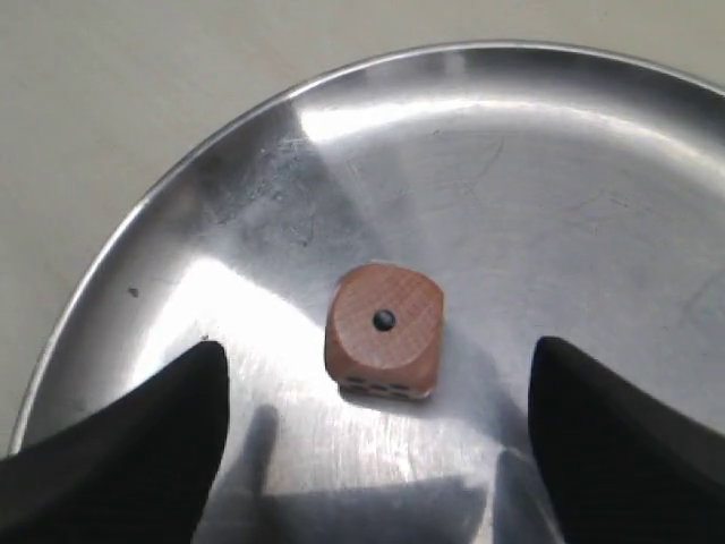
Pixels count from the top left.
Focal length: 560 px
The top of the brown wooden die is 2.8 centimetres above the tabletop.
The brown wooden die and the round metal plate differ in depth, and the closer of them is the brown wooden die.
